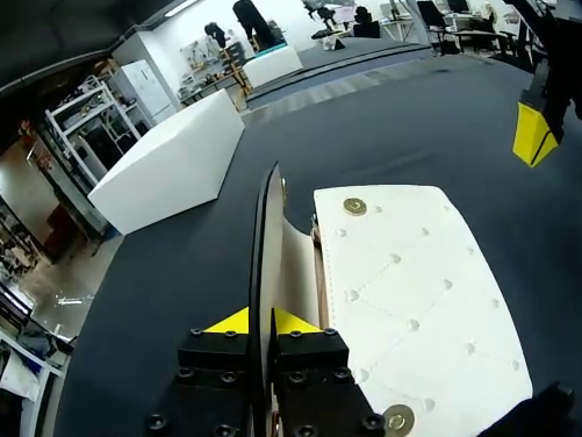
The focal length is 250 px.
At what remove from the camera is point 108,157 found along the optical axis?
8.148 feet

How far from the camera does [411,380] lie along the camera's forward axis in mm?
98

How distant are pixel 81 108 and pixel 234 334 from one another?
387.5 cm

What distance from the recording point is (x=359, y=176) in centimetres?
35.2

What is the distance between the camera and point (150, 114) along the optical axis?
3352 millimetres

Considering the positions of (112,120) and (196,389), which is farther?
(112,120)

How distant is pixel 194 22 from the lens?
3.441 m

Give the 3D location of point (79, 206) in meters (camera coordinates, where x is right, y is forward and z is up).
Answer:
(-2.533, 2.158, 0.163)

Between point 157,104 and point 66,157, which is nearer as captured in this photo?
point 66,157

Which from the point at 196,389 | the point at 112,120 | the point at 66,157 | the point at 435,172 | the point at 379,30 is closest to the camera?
the point at 196,389

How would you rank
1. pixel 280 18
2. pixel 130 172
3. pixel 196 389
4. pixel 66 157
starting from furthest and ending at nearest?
1. pixel 280 18
2. pixel 66 157
3. pixel 130 172
4. pixel 196 389

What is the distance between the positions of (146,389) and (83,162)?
2790 millimetres

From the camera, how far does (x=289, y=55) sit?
122.8 centimetres

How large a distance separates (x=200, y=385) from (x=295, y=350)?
0.111 ft

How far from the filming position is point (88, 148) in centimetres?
208.6

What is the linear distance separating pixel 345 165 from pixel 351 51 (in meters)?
1.344

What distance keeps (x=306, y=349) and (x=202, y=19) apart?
215.00 inches

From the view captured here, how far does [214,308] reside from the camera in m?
0.270

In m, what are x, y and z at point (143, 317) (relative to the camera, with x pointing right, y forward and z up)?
(-0.215, 0.295, -0.149)

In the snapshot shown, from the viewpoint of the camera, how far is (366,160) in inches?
14.60

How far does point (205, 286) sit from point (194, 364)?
0.820ft

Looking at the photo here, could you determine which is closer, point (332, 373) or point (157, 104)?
point (332, 373)

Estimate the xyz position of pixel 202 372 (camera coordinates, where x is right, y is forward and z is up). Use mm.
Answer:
(-28, 67, -52)
